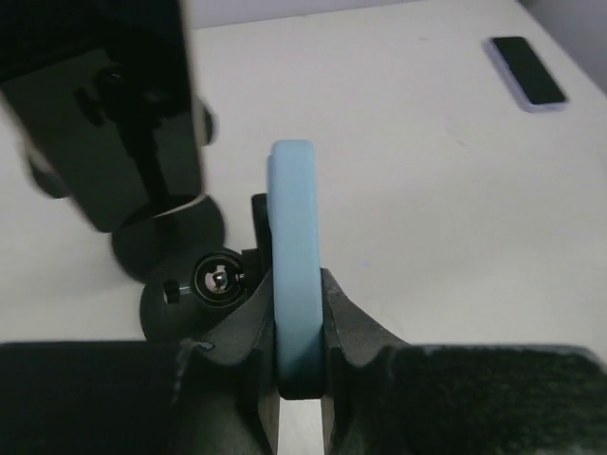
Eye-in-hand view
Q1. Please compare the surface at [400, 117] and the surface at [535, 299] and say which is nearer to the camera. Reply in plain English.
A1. Closer: the surface at [535, 299]

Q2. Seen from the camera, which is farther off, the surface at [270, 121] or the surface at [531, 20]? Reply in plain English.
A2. That's the surface at [531, 20].

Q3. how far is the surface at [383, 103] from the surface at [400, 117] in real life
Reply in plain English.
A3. The distance is about 2.8 cm.

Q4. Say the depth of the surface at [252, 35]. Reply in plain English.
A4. Estimated at 48.8 cm.

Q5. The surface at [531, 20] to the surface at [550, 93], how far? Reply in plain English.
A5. Approximately 15.8 cm.

